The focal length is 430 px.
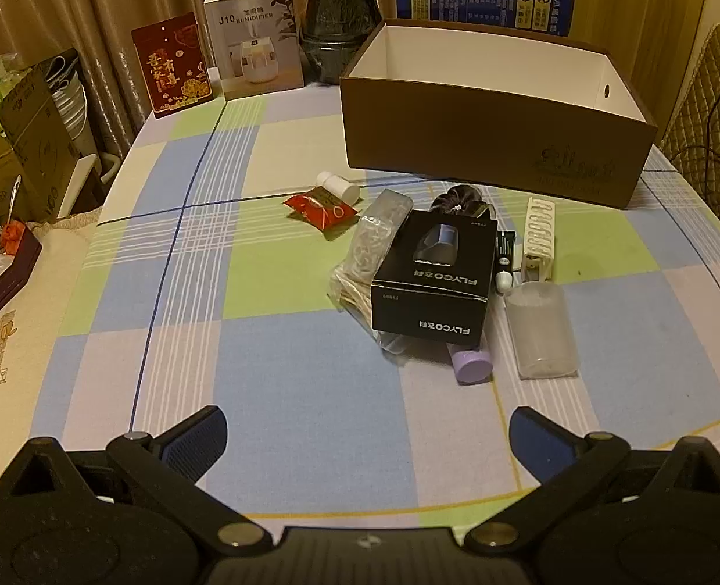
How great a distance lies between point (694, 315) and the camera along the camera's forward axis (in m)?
0.34

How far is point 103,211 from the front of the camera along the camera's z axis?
490 mm

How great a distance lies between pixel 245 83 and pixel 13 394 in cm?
72.0

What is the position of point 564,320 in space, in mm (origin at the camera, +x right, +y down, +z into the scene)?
(176, 23, 344)

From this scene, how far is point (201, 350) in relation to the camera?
1.149ft

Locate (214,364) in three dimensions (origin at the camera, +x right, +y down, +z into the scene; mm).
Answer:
(-120, 59, 340)

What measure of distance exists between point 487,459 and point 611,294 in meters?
0.21

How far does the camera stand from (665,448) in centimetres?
26.0

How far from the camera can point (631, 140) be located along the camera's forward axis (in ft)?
1.20

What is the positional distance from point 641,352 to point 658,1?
923 mm

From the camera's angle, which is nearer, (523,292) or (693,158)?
(523,292)

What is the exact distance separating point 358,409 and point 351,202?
0.23 m

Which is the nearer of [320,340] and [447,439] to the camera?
[447,439]

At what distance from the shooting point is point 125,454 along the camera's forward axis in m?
0.08

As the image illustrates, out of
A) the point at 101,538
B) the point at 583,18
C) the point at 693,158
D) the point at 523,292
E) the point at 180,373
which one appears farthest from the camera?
the point at 693,158

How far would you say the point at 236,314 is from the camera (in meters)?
0.37

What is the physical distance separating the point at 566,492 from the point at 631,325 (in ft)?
1.11

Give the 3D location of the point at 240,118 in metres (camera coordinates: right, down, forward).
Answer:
(-0.180, -0.263, 0.602)

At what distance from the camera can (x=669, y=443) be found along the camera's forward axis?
0.859 ft

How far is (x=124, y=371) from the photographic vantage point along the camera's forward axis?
339 mm

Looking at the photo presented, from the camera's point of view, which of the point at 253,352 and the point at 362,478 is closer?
the point at 362,478

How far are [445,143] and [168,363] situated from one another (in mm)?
350

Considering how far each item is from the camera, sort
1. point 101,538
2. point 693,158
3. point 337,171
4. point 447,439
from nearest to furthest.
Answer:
point 101,538 → point 447,439 → point 337,171 → point 693,158
